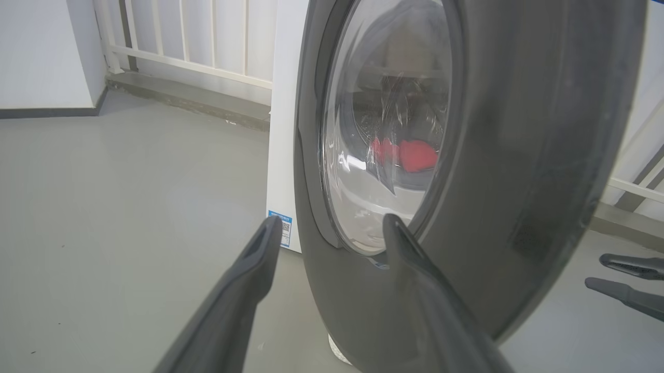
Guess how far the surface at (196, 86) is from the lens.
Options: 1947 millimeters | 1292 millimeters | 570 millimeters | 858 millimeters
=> 1292 millimeters
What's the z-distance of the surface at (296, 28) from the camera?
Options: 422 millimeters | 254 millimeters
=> 422 millimeters
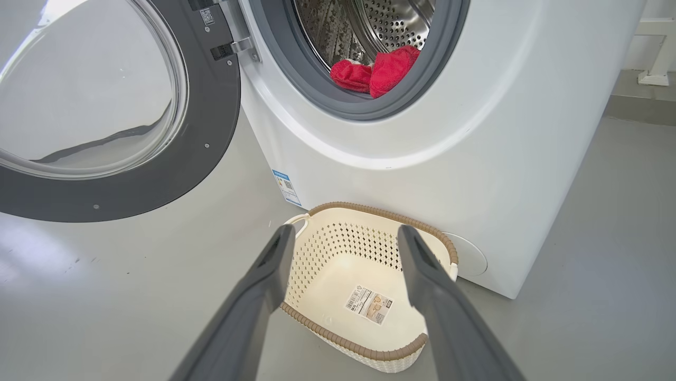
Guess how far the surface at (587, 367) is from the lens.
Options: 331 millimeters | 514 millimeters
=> 331 millimeters
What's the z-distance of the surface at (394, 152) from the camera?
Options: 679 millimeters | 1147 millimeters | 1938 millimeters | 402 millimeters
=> 402 millimeters
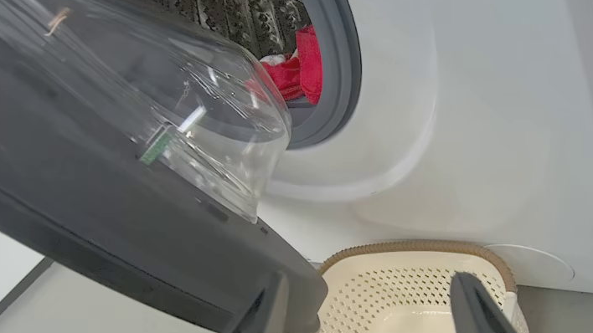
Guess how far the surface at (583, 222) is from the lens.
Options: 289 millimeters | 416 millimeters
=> 289 millimeters
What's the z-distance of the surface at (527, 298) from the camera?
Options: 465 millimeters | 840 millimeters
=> 465 millimeters
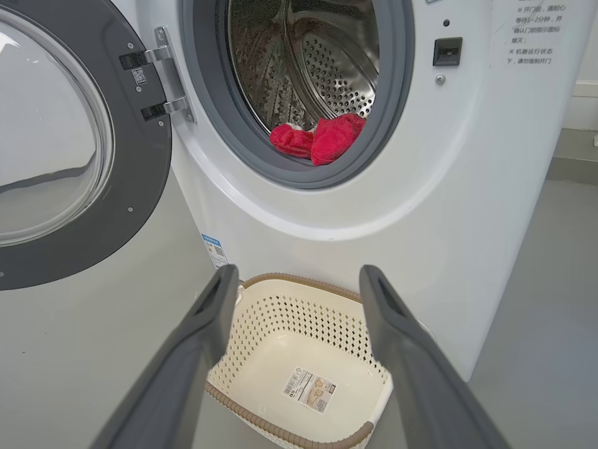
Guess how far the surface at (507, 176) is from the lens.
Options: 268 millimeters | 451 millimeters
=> 268 millimeters
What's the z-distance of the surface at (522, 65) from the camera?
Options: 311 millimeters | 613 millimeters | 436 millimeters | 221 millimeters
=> 221 millimeters
